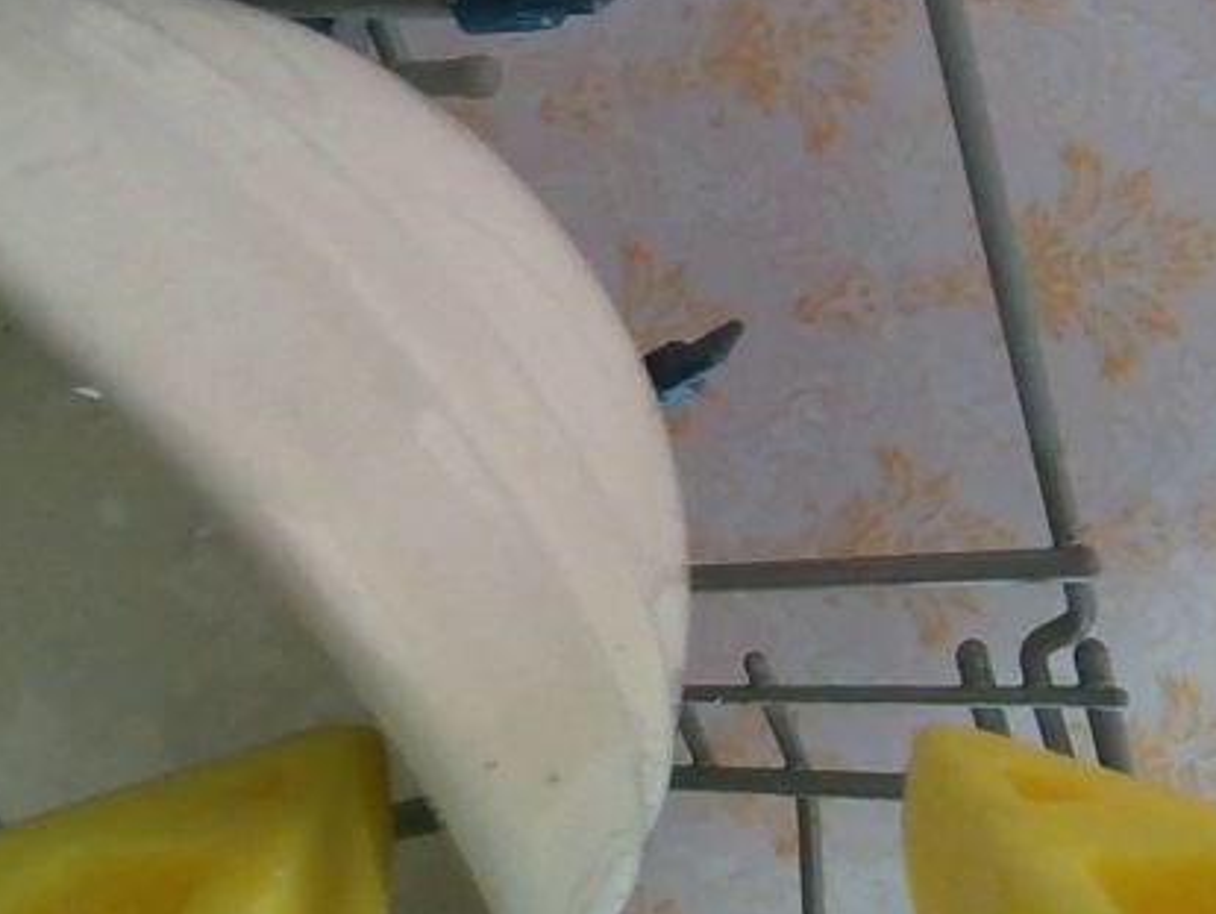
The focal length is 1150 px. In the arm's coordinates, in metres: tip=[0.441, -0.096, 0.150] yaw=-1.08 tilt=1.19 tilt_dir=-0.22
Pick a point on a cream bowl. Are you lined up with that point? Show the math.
Cream bowl: pixel (245, 433)
Going straight down, the gripper lands at: (75, 764)
Offset right in the picture ≈ -0.046 m, ignoring height (the point only appears right of the landing spot because of the viewpoint)
Offset up in the picture ≈ 0.019 m
Picture right, in the arm's axes = (cos(yaw), sin(yaw)) = (cos(-1.08), sin(-1.08)) = (0.471, -0.882)
Picture up, in the arm's axes = (-sin(yaw), cos(yaw)) = (0.882, 0.471)
Move = offset right × picture right + offset up × picture up = -0.046 × (0.471, -0.882) + 0.019 × (0.882, 0.471) = (-0.005, 0.050) m
Target = tip + move = (0.441, -0.096) + (-0.005, 0.050) = (0.436, -0.046) m
Length of the move = √((-0.005)² + 0.050²) = 0.050 m
Lined up (within 0.02 m)? 0.050 ≥ 0.02, so no
